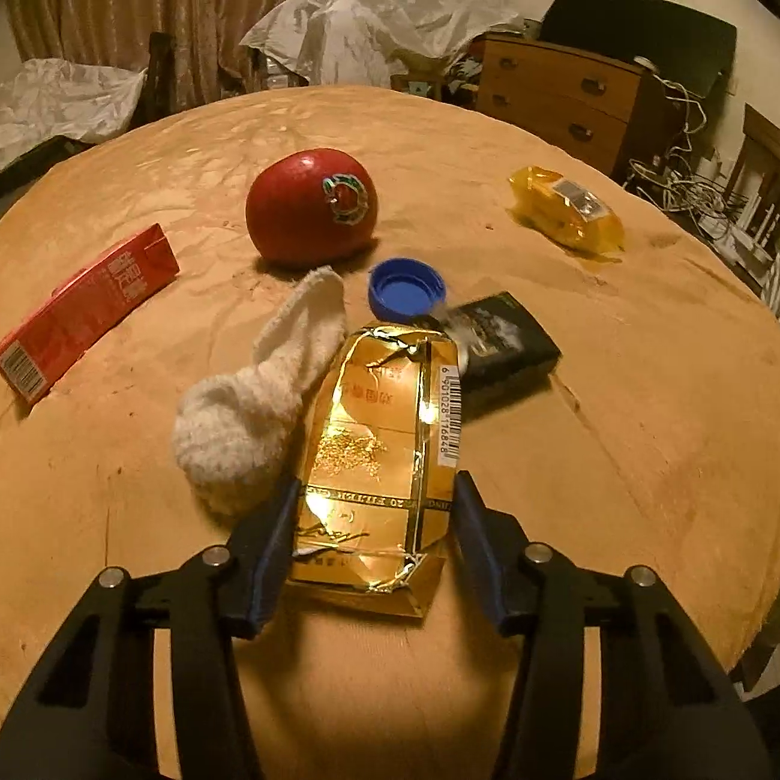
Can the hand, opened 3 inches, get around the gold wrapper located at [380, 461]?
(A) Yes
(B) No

(A)

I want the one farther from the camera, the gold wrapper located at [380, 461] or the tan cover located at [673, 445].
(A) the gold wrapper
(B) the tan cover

(B)

